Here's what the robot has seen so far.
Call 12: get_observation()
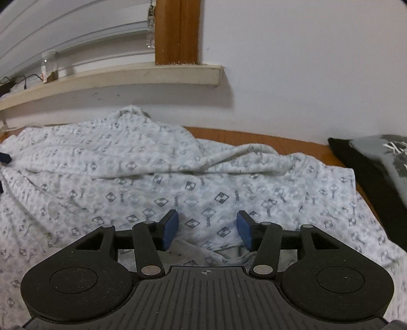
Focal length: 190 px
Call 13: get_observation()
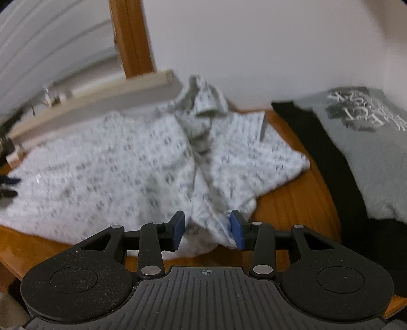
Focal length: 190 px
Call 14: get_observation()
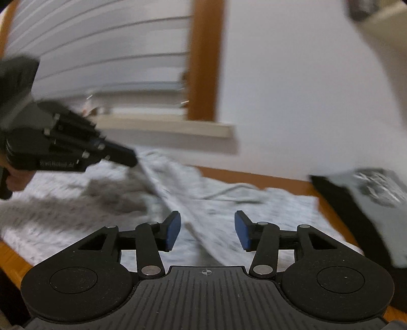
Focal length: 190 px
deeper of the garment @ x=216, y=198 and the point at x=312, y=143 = The point at x=312, y=143.
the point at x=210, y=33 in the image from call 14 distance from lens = 35 cm.
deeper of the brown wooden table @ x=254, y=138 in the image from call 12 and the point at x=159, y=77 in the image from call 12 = The brown wooden table @ x=254, y=138 in the image from call 12.
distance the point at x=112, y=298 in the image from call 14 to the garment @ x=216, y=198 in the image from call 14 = 27 cm.
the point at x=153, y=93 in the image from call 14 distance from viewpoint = 52 cm.
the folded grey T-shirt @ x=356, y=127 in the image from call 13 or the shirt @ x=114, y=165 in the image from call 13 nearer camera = The folded grey T-shirt.
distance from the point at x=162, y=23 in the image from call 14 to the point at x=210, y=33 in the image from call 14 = 19 cm.
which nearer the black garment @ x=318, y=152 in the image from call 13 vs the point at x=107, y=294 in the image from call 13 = The point at x=107, y=294 in the image from call 13.
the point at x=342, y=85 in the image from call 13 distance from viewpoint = 35 cm.
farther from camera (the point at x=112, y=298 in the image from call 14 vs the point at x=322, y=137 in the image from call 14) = The point at x=322, y=137 in the image from call 14.
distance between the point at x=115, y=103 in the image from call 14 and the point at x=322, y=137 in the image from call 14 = 62 cm.
